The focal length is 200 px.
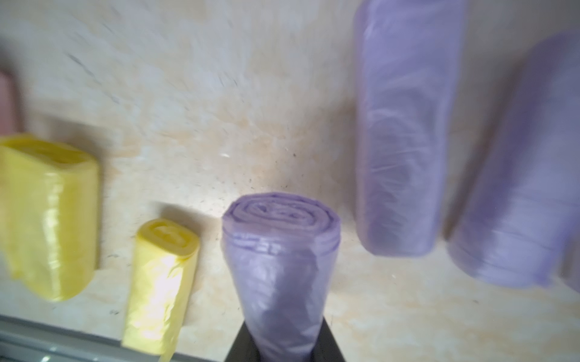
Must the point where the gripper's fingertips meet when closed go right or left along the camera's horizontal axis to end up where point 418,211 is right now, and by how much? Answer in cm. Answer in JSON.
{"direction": "right", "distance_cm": 5.7}

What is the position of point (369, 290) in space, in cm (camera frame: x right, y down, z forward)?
(5.7, 6.3, 13.8)

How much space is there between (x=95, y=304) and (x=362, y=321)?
0.230 metres

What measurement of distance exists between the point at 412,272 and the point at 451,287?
0.027 m

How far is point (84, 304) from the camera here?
0.184m

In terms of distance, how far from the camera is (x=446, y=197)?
0.111 m

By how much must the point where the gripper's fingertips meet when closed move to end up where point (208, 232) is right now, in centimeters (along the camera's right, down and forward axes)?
(-5.4, -2.4, 4.5)

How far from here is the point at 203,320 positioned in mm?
169

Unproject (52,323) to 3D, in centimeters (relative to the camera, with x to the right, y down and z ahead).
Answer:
(-23.2, 12.2, 20.0)

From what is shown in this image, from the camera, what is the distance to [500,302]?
12.8 cm

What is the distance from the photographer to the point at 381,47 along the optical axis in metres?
0.077

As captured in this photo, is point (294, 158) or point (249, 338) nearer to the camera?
point (249, 338)

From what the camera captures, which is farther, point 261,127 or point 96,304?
point 96,304

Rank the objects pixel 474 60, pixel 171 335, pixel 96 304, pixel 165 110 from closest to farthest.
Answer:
1. pixel 474 60
2. pixel 165 110
3. pixel 171 335
4. pixel 96 304

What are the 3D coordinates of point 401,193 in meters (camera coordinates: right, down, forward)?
(0.050, 0.001, 0.088)

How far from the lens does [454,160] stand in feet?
0.344

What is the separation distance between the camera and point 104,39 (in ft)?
0.358

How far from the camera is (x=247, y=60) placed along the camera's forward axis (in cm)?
10.3

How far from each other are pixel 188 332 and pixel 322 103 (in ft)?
0.661

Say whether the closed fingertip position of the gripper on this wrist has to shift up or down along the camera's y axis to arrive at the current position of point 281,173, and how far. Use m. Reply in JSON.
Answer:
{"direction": "up", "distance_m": 0.060}

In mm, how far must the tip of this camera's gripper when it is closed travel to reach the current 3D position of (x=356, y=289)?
66

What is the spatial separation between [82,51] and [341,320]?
226 mm

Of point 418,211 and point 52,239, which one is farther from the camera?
point 52,239

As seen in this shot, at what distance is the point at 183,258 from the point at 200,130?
0.236 ft

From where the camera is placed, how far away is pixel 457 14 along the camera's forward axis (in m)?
0.069

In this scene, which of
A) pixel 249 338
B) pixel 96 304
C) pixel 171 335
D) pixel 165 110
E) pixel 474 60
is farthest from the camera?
pixel 96 304

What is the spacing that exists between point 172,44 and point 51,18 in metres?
0.068
